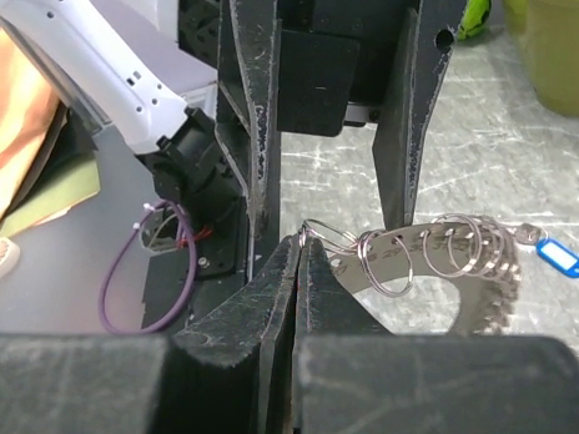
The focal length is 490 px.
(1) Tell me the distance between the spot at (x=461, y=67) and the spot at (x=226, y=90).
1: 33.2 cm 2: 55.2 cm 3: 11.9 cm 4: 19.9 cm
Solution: 2
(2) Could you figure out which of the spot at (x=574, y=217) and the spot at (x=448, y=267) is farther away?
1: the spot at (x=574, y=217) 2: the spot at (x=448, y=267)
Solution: 1
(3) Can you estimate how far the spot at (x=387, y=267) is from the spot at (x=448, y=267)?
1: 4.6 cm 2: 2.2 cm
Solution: 2
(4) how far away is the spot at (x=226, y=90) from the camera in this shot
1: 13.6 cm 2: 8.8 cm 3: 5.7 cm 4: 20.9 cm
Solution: 4
